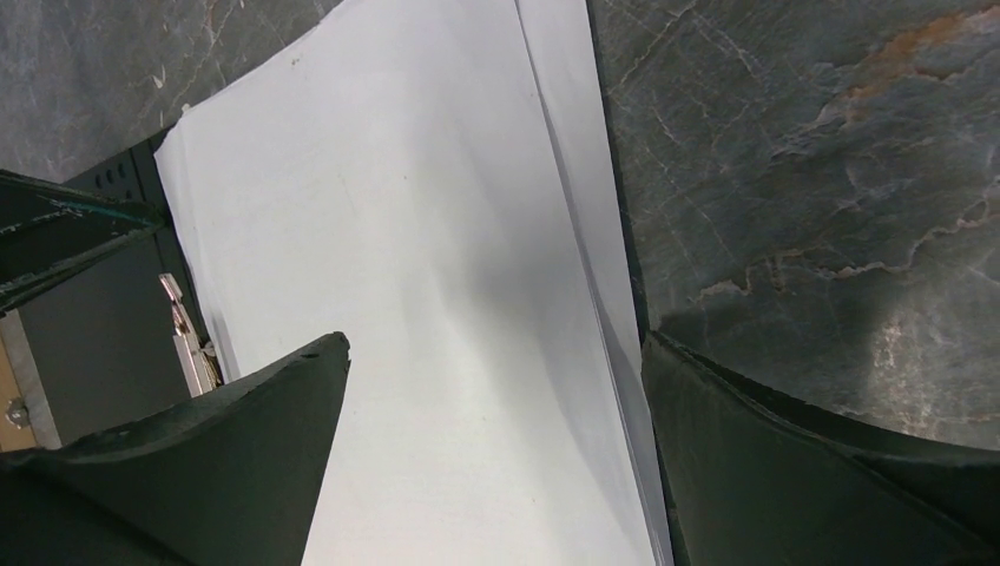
Measured at the fingertips, my distance to the sheet at pixel column 362, row 179 is 8.9 cm.
